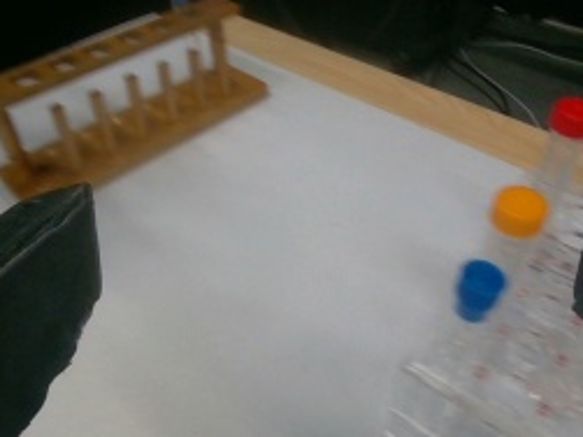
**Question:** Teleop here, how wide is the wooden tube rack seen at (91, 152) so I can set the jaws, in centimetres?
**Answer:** 10.4 centimetres

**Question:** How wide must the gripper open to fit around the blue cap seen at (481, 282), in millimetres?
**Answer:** 13 millimetres

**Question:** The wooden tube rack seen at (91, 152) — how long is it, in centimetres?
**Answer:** 19.4 centimetres

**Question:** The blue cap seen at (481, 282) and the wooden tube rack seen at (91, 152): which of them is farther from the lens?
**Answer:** the wooden tube rack

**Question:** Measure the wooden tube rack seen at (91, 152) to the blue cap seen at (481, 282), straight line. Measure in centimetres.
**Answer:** 32.9 centimetres

